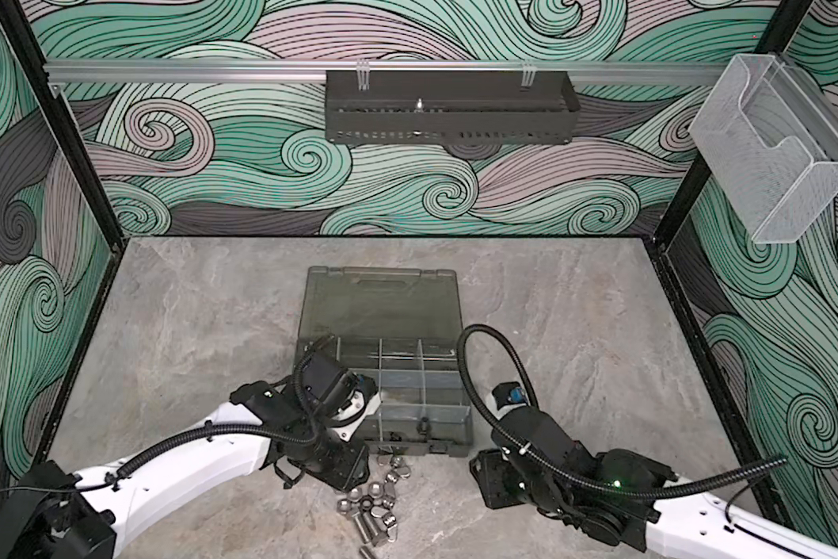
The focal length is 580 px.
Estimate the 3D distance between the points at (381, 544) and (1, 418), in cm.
61.5
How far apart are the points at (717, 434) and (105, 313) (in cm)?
111.4
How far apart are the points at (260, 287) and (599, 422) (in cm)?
66.8
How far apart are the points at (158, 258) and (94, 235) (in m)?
0.141
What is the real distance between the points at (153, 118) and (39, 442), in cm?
60.6
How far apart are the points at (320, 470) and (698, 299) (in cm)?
87.6
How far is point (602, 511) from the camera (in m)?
0.548
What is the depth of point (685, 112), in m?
1.048
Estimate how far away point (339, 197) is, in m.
1.187
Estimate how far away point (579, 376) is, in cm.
102.5
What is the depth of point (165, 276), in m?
1.175
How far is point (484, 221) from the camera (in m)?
1.254
